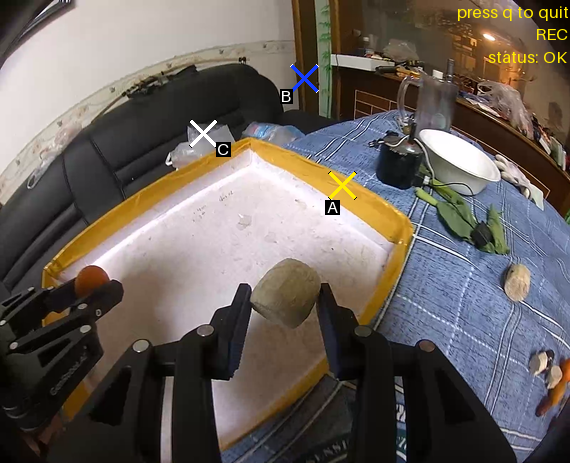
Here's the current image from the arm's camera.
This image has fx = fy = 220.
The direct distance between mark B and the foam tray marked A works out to 116.7 cm.
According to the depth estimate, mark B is 100.9 cm from the camera.
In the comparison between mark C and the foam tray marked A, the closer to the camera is the foam tray marked A.
